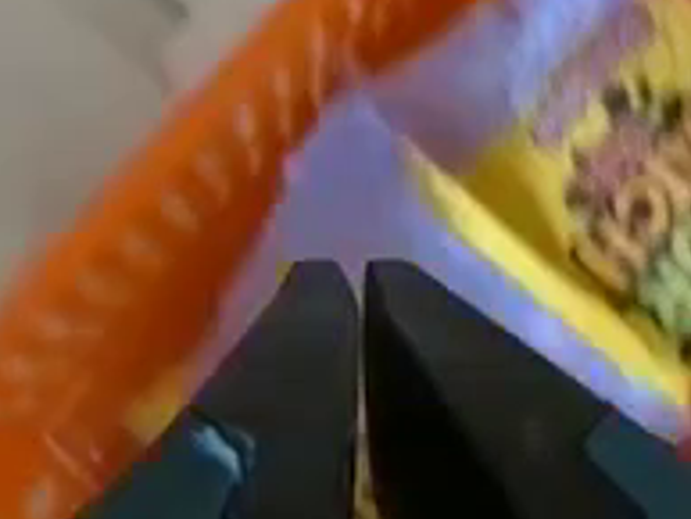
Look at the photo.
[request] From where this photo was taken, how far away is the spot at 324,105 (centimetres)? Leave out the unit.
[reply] 14.9
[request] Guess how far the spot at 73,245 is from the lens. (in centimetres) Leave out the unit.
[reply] 13.6
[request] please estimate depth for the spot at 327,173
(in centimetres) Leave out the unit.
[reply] 14.6
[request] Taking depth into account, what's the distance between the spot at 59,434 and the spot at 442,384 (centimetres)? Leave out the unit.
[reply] 8.5
